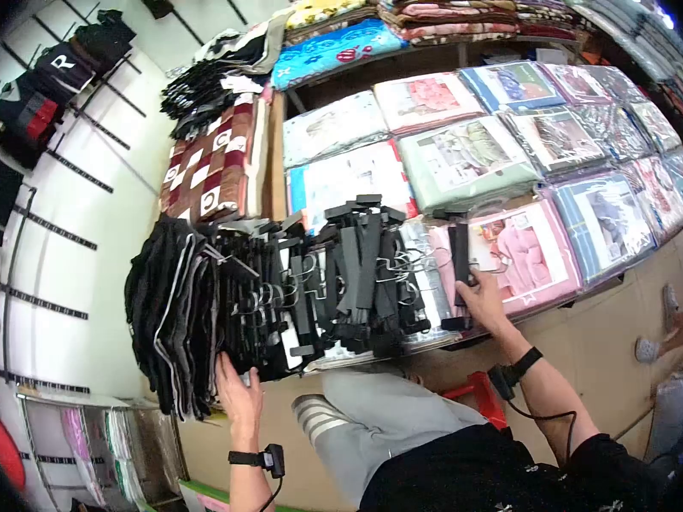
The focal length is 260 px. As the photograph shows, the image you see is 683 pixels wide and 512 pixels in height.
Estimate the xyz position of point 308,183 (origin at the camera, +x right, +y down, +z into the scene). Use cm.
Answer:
(-10.2, -22.3, 78.3)

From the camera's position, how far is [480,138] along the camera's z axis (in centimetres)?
62.9

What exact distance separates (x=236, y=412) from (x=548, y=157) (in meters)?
0.99

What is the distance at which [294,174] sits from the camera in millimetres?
821

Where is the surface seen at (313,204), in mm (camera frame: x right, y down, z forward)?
(-80, -150, 755)

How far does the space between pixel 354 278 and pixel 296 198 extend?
39.2cm

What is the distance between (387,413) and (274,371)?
308mm

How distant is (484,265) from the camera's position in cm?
56.3

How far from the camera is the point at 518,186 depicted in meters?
0.58

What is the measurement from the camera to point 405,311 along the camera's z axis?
1.692 ft

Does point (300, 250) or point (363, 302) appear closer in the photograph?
point (363, 302)

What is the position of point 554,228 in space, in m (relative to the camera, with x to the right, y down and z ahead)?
(0.549, -0.068, 0.510)

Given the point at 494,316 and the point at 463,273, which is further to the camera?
the point at 463,273

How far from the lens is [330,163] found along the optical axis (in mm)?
793

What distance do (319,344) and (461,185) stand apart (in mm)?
541

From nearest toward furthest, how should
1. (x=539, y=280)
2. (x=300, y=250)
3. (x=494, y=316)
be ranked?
(x=494, y=316), (x=539, y=280), (x=300, y=250)

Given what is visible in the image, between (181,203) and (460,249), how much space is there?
0.89 meters

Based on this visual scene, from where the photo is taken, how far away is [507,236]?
554mm

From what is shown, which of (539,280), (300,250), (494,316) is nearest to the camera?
(494,316)

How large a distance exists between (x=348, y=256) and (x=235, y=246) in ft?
0.94

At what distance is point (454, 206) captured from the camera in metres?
0.58

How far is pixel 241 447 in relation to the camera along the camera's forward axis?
1.152ft
